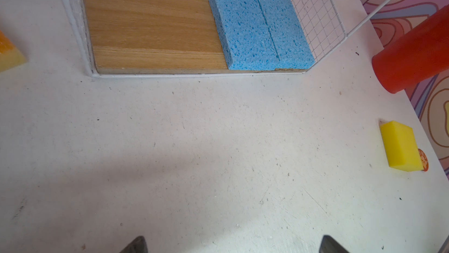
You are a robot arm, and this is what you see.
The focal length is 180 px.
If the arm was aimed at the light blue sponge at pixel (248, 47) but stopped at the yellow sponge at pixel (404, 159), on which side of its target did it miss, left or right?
right

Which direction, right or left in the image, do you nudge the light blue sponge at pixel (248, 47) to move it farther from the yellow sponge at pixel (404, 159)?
left

